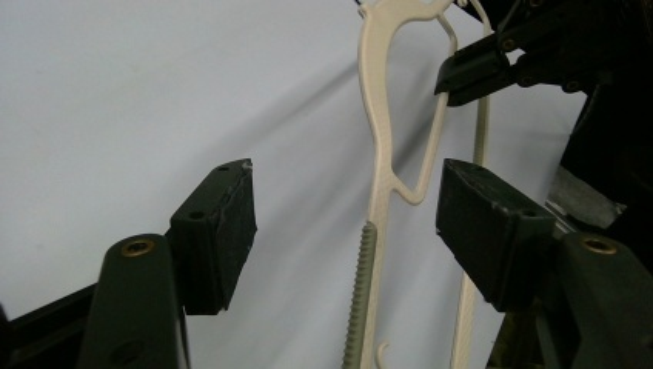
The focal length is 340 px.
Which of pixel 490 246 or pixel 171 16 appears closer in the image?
pixel 490 246

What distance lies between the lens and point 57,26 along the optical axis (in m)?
0.270

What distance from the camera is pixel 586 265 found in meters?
0.064

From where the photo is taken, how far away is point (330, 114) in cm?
31.3

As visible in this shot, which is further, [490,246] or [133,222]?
[133,222]

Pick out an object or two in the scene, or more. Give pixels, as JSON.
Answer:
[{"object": "hanger", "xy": [381, 154]}]

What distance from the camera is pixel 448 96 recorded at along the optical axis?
0.208 m

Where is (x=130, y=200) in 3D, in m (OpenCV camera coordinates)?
(-0.131, 0.011, 0.222)

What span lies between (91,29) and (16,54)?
0.056 m

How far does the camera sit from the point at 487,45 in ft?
0.613

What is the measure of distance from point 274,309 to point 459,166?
0.163m

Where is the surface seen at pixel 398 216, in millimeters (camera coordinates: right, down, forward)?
(60, 26, 281)

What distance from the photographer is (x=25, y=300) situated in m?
0.181

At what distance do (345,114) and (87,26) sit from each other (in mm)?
233

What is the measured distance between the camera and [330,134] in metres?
0.301

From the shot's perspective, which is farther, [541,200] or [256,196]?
[541,200]

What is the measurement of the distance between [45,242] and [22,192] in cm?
3.8

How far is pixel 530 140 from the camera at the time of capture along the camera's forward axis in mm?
389
